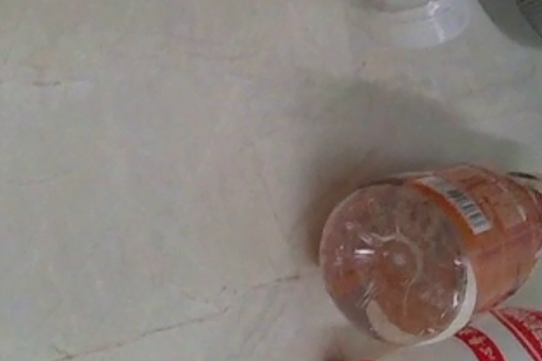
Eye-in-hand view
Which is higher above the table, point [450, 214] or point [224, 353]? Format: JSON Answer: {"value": "point [450, 214]"}
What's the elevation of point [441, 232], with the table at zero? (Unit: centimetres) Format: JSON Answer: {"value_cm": 5.5}
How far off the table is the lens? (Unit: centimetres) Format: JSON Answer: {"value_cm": 17.4}
